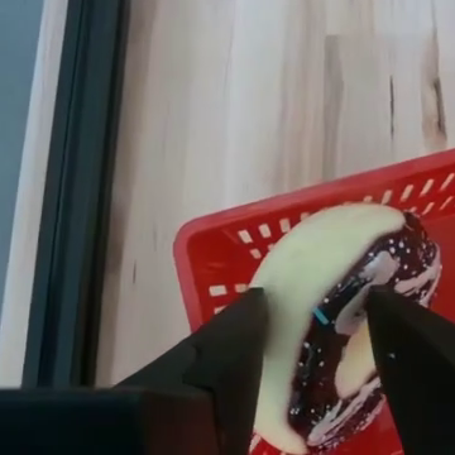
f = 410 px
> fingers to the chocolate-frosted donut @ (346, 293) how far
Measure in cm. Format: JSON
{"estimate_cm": 1.0}
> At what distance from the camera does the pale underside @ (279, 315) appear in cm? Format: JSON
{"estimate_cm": 10.0}
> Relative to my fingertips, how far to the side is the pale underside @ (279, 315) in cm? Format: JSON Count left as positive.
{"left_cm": 1.1}
